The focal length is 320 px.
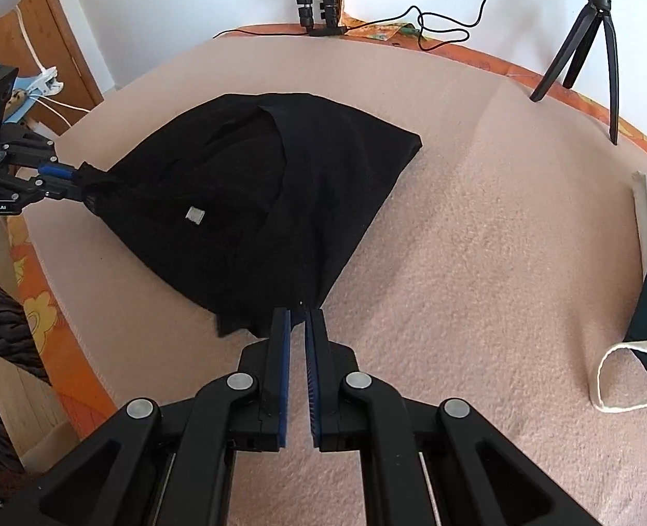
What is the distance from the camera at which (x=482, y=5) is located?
32.1 centimetres

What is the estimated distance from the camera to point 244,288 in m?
0.173

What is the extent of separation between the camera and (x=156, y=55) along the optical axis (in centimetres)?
90.9

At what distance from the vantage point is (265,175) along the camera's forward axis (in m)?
0.200

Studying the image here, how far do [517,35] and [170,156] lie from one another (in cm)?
50.5

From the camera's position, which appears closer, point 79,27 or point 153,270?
point 153,270

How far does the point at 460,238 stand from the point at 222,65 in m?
0.417

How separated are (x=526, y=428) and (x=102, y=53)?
1965 mm

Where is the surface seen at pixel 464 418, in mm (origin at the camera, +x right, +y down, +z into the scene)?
(33, 36, 63)

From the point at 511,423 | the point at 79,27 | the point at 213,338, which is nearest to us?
the point at 511,423

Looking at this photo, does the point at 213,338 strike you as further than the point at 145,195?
No

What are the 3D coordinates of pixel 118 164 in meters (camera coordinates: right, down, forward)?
(-0.194, -0.092, 0.249)

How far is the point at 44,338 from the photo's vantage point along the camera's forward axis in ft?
0.569

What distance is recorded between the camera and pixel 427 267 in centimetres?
18.2

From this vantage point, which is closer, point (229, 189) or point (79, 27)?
point (229, 189)

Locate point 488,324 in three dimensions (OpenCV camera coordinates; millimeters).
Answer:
(91, 35, 158)

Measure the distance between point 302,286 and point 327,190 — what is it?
2.54 inches

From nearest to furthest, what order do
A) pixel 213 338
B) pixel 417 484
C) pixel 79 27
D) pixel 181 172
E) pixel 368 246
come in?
pixel 417 484 < pixel 213 338 < pixel 368 246 < pixel 181 172 < pixel 79 27

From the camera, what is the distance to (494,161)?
0.752 feet

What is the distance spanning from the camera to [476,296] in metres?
0.169

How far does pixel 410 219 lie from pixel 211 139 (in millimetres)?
169

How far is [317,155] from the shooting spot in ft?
0.686

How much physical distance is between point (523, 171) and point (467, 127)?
2.73 inches
